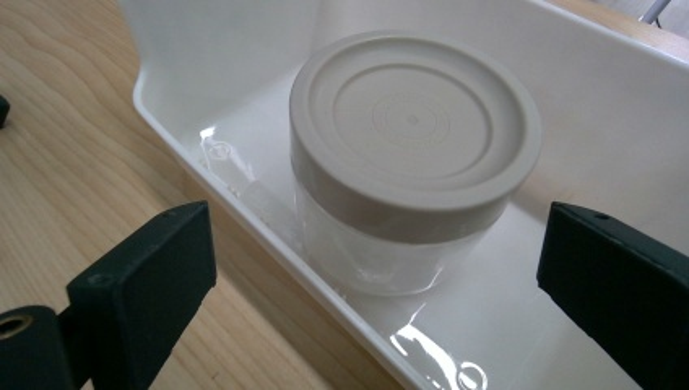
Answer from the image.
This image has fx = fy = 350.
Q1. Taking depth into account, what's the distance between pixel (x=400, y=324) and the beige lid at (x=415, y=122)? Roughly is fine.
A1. approximately 9cm

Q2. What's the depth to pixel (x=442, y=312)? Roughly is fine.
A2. approximately 16cm

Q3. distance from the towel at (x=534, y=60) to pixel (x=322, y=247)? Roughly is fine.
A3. not in frame

